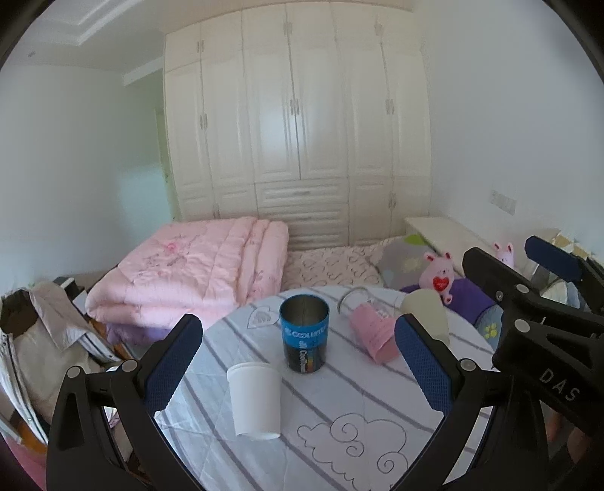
Say the depth of the point at <279, 147>. (in m) Leave out the unit.
1.8

Which lies at the greater depth: the white paper cup at pixel <256, 400> or the point at <220, 267>?
point at <220, 267>

From the camera's point of view, is the point at <316, 442> or the point at <134, 220> farther away?
point at <134, 220>

I want to know how far the point at <307, 131> is from the camera. (in m) Leave out the unit.
1.7

What distance separates the point at <144, 316> from the white paper cup at pixel <256, 400> in m? Leave out the unit.
0.8

Along the viewing direction, how far away is the point at <144, 316> in m? Leave out the unit.
0.8

Tell me the distance between the camera and the point at <305, 125>. (in m) Leave out the unit.
1.7

Q: distance between the point at <305, 125> and the point at <279, 147> in m? Leave out the unit.
0.3

